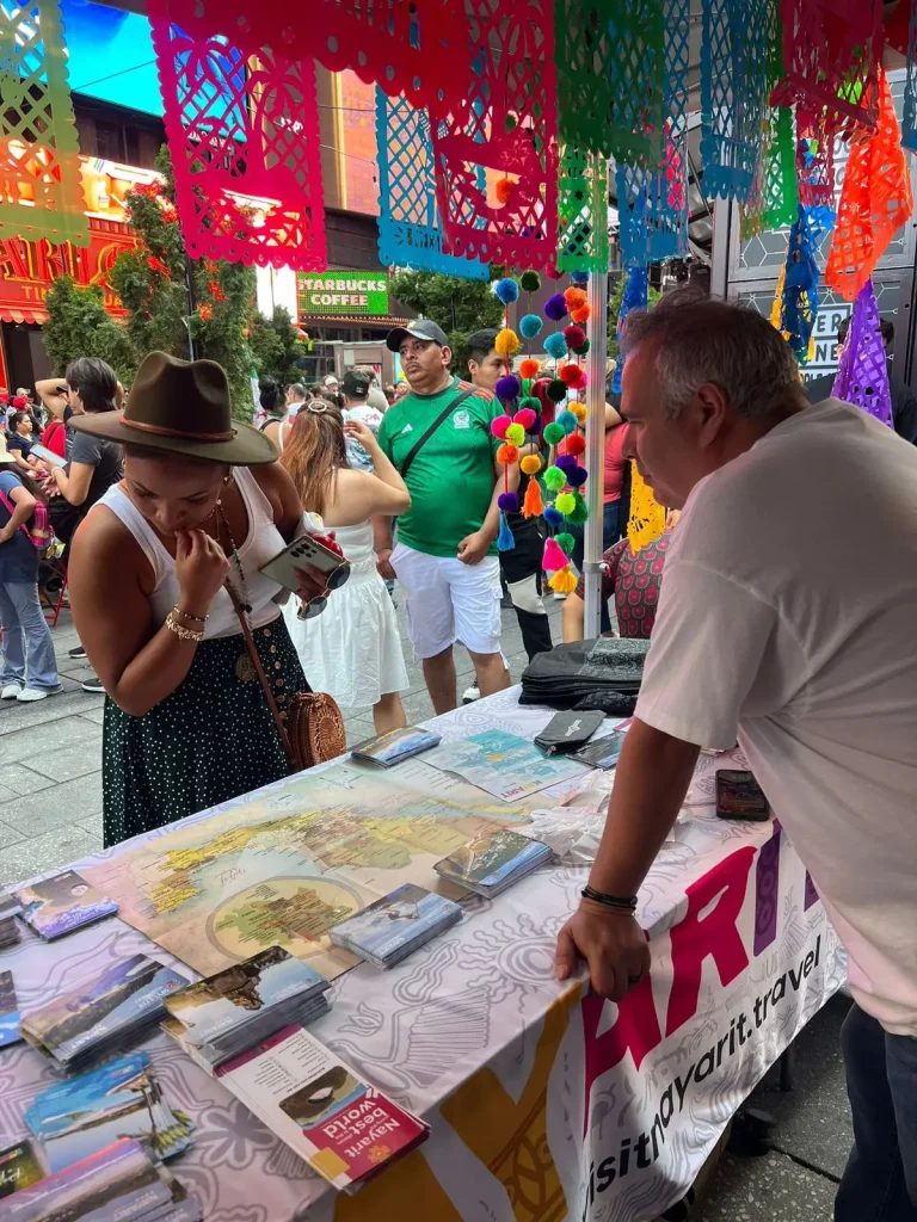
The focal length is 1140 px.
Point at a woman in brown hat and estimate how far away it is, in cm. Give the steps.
Position in the image: (184, 598)
Endpoints: (180, 818), (188, 363)
Span in the image = sqrt((188 - 180)^2 + (818 - 363)^2) = 455 px
Real span ≈ 68.9 cm
Distance from the camera = focal length * real span / span in the image = 1140 * 68.9 / 455 = 172.6 cm
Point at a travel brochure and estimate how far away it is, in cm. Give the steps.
Position in the image: (321, 1108)
Endpoints: (241, 1056), (400, 1156)
Span in the image = sqrt((400 - 241)^2 + (1156 - 1056)^2) = 188 px
Real span ≈ 19.3 cm
Distance from the camera = focal length * real span / span in the image = 1140 * 19.3 / 188 = 117.0 cm
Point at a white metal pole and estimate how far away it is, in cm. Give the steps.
Position in the image: (595, 413)
Endpoints: (591, 637), (598, 156)
Span in the image = sqrt((598 - 591)^2 + (637 - 156)^2) = 481 px
Real span ≈ 120.1 cm
Distance from the camera = focal length * real span / span in the image = 1140 * 120.1 / 481 = 284.6 cm
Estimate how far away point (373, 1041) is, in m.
1.269
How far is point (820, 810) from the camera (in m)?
1.271
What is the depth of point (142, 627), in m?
1.722
